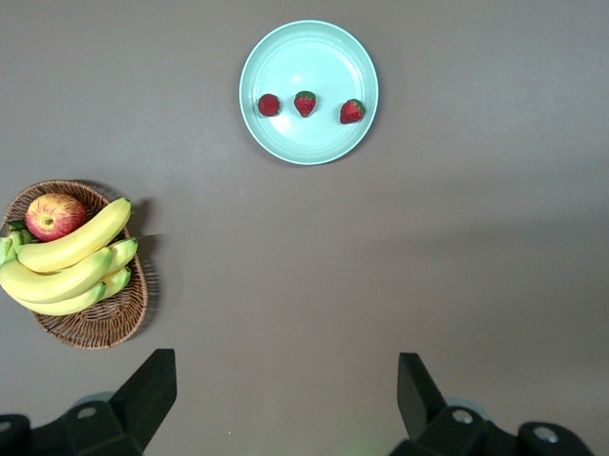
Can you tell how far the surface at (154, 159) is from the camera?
About 59.1 cm.
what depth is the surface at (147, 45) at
About 56.2 cm.
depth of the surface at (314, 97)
About 53.8 cm.
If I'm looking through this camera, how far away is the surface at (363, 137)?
About 54.7 cm.
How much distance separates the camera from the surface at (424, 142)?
About 56.8 cm.
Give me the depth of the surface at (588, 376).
About 62.2 cm.
